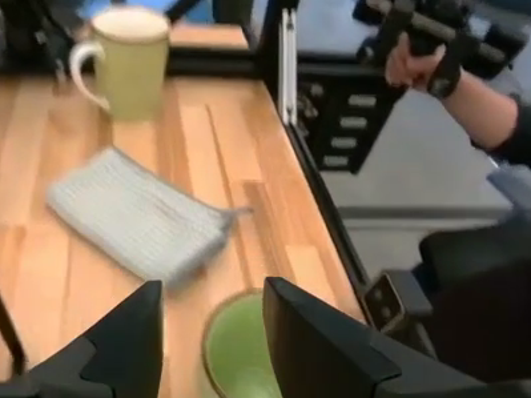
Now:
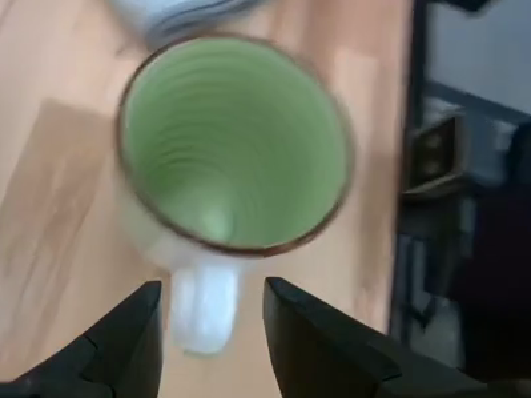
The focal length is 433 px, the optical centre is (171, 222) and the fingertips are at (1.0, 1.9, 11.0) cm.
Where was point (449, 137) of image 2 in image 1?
[387, 289]
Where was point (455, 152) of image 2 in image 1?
[395, 298]
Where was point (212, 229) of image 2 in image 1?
out of view
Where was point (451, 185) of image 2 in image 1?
[405, 320]
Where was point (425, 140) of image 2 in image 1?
[373, 294]
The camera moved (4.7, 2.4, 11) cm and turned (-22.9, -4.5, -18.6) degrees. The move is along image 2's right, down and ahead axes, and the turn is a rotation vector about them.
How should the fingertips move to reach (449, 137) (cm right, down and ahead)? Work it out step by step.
Same point in image 1: (387, 289)
Lens distortion: small
Without the rotation = (387, 289) rotated by (22.9, 4.5, 18.6) degrees = (422, 190)
Shift in y = 190 - 137 = 53 px
Pixels from centre = 190 - 222 = -32 px
Depth = (focal length · move down - pixels from centre · move ahead) / shift = (433 · 2.4 - (-32) · 11) / 53 = (1039.2 - (-352)) / 53 = 1391.2 / 53 = 26.2 cm
Right of the camera ≈ 17.0 cm
Down from the camera ≈ -5.2 cm
From the fingertips = (right, down, depth) - fingertips = (17.0, -5.2, 26.2) - (1.0, 1.9, 11.0) = (16.0, -7.1, 15.2) cm
Between the fingers? no
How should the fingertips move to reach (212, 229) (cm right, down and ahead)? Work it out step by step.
Same point in image 1: out of view, so can't triangulate
Depth ≈ 24.2 cm
Right of the camera = (x - centre x) · depth / focal length = (212 - 171) · 24.2 / 433 = 2.3 cm
Down from the camera = (y - centre y) · depth / focal length = (229 - 222) · 24.2 / 433 = 0.4 cm
From the fingertips = (right, down, depth) - fingertips = (2.3, 0.4, 24.2) - (1.0, 1.9, 11.0) = (1.3, -1.5, 13.2) cm
Between the fingers? no
